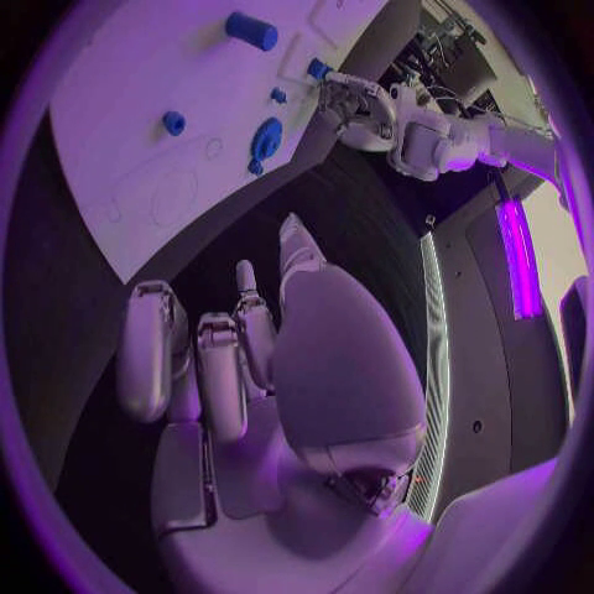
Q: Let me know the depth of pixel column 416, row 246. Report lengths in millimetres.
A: 2013 mm
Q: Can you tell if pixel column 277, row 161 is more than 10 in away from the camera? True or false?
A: True
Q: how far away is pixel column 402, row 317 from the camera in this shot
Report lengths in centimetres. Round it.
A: 124 cm
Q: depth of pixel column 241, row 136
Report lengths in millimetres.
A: 177 mm
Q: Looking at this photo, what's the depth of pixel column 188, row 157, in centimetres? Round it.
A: 13 cm
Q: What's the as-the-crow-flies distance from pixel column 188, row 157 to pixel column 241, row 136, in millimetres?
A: 83 mm
